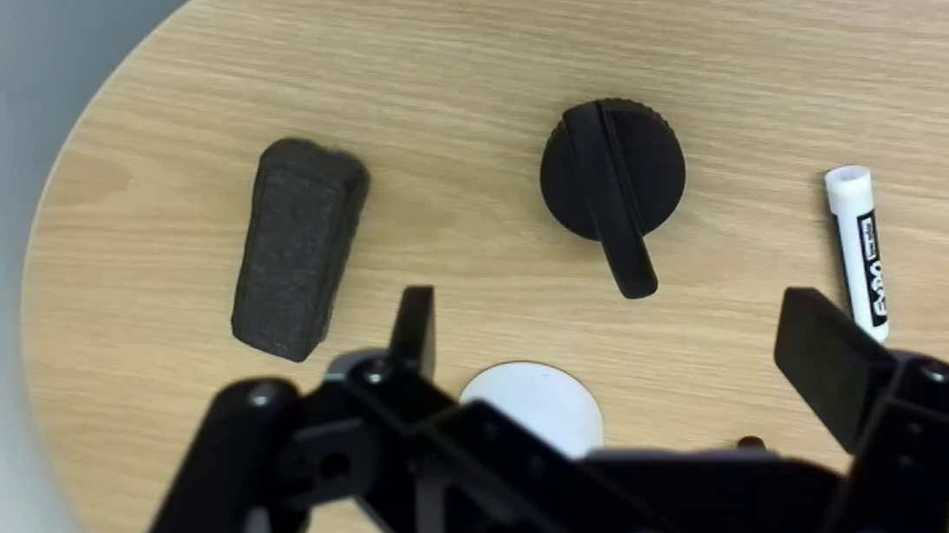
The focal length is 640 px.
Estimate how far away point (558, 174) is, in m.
0.299
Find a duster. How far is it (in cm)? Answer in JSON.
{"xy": [293, 259], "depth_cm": 34.3}
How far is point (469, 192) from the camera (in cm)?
33.5
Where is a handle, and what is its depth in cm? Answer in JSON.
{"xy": [615, 176], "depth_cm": 26.7}
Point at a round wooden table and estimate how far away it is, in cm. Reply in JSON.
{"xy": [122, 289], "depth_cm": 39.9}
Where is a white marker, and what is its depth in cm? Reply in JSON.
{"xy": [860, 250], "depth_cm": 30.5}
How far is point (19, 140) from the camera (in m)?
0.477
